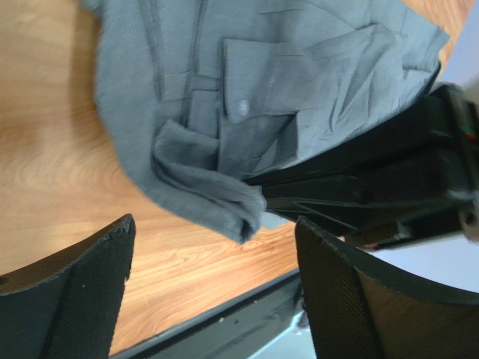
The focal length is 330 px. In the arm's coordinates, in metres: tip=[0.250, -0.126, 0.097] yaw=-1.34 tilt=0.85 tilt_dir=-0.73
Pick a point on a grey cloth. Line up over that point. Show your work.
Grey cloth: pixel (243, 81)
Going straight down, the gripper lands at: (136, 178)
Error right in the picture ≈ 0.094 m
Error up in the picture ≈ 0.049 m
Picture right, in the arm's axes = (cos(yaw), sin(yaw)) = (cos(-1.34), sin(-1.34)) = (0.229, -0.973)
Picture up, in the arm's axes = (-sin(yaw), cos(yaw)) = (0.973, 0.229)
Move = error right * picture right + error up * picture up = 0.094 * (0.229, -0.973) + 0.049 * (0.973, 0.229) = (0.069, -0.080) m
Target = tip + move = (0.250, -0.126) + (0.069, -0.080) = (0.319, -0.206) m
Length of the move = sqrt(0.069^2 + (-0.080)^2) = 0.106 m
Lined up before the move (within 0.02 m)? 0.106 >= 0.02, so no
